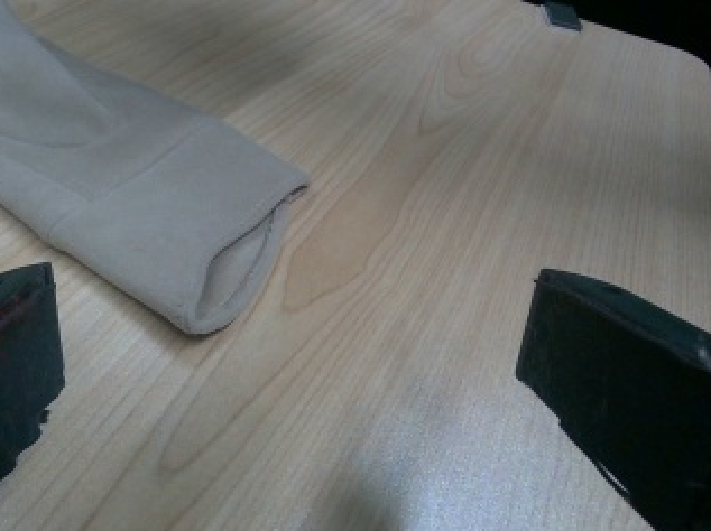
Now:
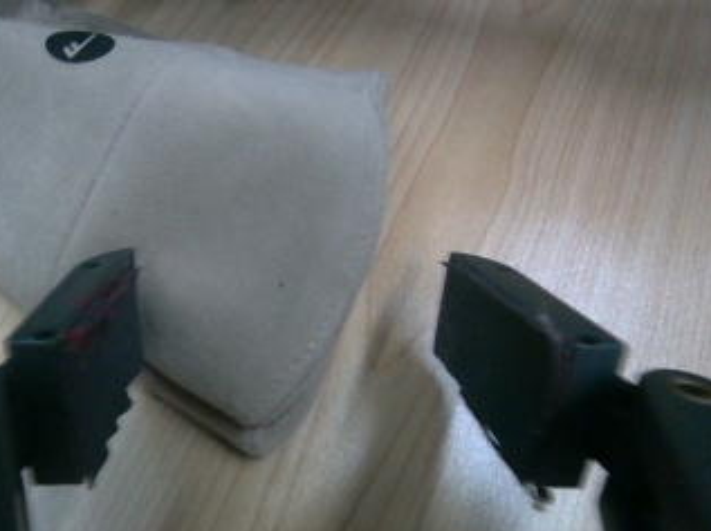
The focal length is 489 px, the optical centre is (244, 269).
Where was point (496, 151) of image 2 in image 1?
[391, 201]
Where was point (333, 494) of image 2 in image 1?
[244, 380]
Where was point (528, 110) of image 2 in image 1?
[415, 183]
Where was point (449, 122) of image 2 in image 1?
[361, 180]
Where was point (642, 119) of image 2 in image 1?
[489, 201]
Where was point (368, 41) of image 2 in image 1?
[313, 128]
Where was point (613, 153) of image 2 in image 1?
[468, 215]
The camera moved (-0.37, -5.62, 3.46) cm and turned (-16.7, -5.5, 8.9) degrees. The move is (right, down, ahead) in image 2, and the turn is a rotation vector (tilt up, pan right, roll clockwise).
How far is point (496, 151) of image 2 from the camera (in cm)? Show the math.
Same point in image 1: (391, 201)
Lens distortion: small
Corrected for the turn = (391, 201) rotated by (16.7, 5.5, -8.9) degrees = (435, 10)
Parallax in y = 10 − 151 = -141 px
Pixels from centre = 10 − 269 = -259 px
Depth = (focal length × move down − pixels from centre × move ahead) / parallax = (489 × (-5.62) − (-259) × 3.46) / (-141) = (-2748.18 − (-896.14)) / (-141) = -1852.04 / (-141) = 13.1 cm
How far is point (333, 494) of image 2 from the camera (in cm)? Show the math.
Same point in image 1: (244, 380)
Lens distortion: small
Corrected for the turn = (244, 380) rotated by (16.7, 5.5, -8.9) degrees = (297, 231)
Parallax in y = 231 − 494 = -263 px
Pixels from centre = 231 − 269 = -38 px
Depth = (focal length × move down − pixels from centre × move ahead) / parallax = (489 × (-5.62) − (-38) × 3.46) / (-263) = (-2748.18 − (-131.48)) / (-263) = -2616.7 / (-263) = 9.9 cm
